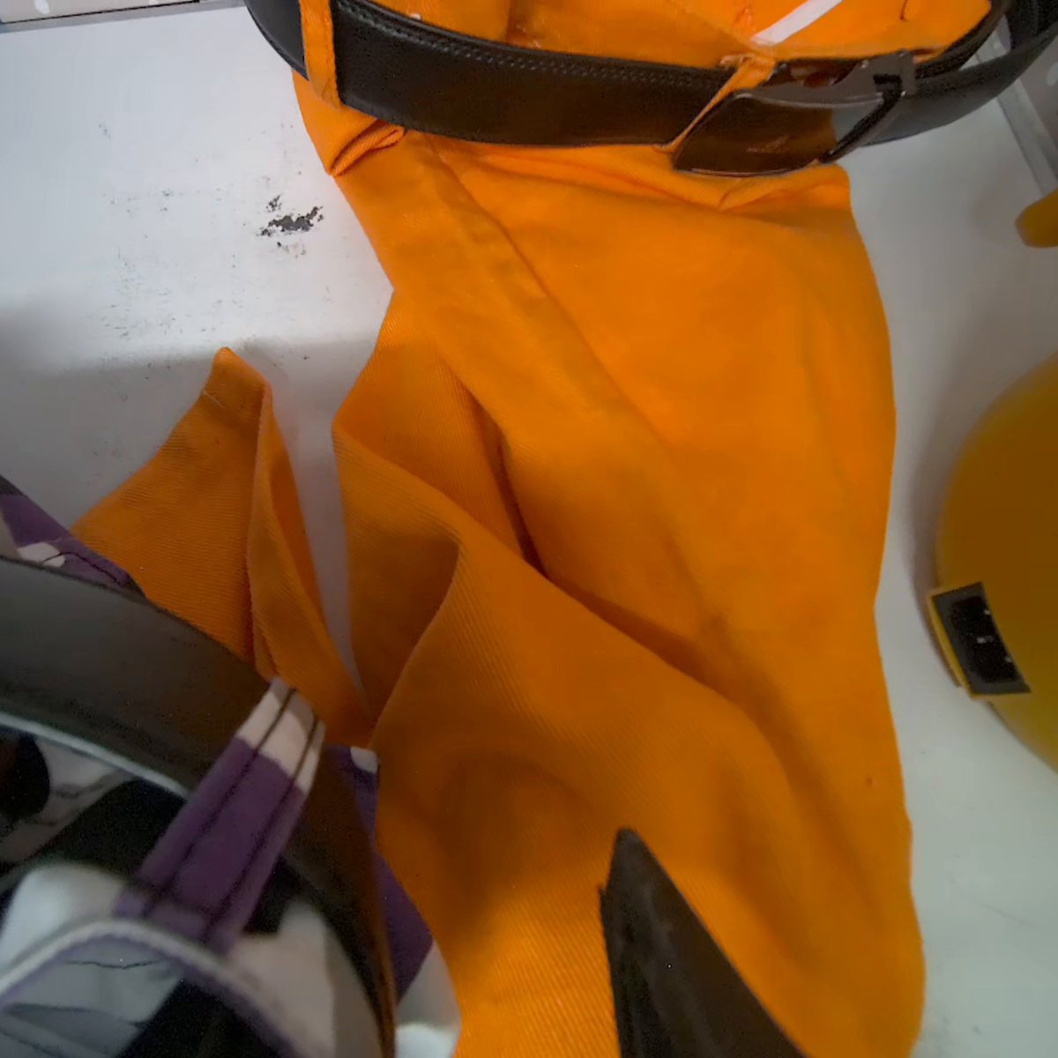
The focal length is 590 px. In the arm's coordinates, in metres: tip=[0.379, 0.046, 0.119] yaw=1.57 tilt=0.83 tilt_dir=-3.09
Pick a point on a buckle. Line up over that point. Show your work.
Buckle: pixel (779, 126)
Where the gripper would land: (476, 828)
Offset right in the image: about 0.114 m
Offset up in the image: about 0.223 m
Image right, in the arm's axes = (cos(yaw), sin(yaw)) = (cos(1.57), sin(1.57)) = (0.001, 1.000)
Image up, in the arm's axes = (-sin(yaw), cos(yaw)) = (-1.000, 0.001)
Move = offset right * image right + offset up * image up = 0.114 * (0.001, 1.000) + 0.223 * (-1.000, 0.001) = (-0.223, 0.114) m
Target = tip + move = (0.379, 0.046) + (-0.223, 0.114) = (0.156, 0.160) m
Length of the move = sqrt((-0.223)^2 + 0.114^2) = 0.250 m
Lined up already (within 0.02 m)? 0.250 >= 0.02, so no
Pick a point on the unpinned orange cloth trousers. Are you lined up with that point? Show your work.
Unpinned orange cloth trousers: pixel (615, 420)
Where the gripper would land: (476, 828)
Offset right in the image: about 0.042 m
Offset up in the image: about 0.104 m
Image right, in the arm's axes = (cos(yaw), sin(yaw)) = (cos(1.57), sin(1.57)) = (0.001, 1.000)
Image up, in the arm's axes = (-sin(yaw), cos(yaw)) = (-1.000, 0.001)
Move = offset right * image right + offset up * image up = 0.042 * (0.001, 1.000) + 0.104 * (-1.000, 0.001) = (-0.104, 0.042) m
Target = tip + move = (0.379, 0.046) + (-0.104, 0.042) = (0.275, 0.088) m
Length of the move = sqrt((-0.104)^2 + 0.042^2) = 0.112 m
Lined up (within 0.02 m)? 0.112 >= 0.02, so no
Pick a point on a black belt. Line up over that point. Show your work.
Black belt: pixel (444, 82)
Where the gripper would land: (476, 828)
Offset right in the image: about -0.009 m
Offset up in the image: about 0.210 m
Image right, in the arm's axes = (cos(yaw), sin(yaw)) = (cos(1.57), sin(1.57)) = (0.001, 1.000)
Image up, in the arm's axes = (-sin(yaw), cos(yaw)) = (-1.000, 0.001)
Move = offset right * image right + offset up * image up = -0.009 * (0.001, 1.000) + 0.210 * (-1.000, 0.001) = (-0.210, -0.009) m
Target = tip + move = (0.379, 0.046) + (-0.210, -0.009) = (0.169, 0.037) m
Length of the move = sqrt((-0.210)^2 + (-0.009)^2) = 0.210 m
Lined up already (within 0.02 m)? 0.210 >= 0.02, so no
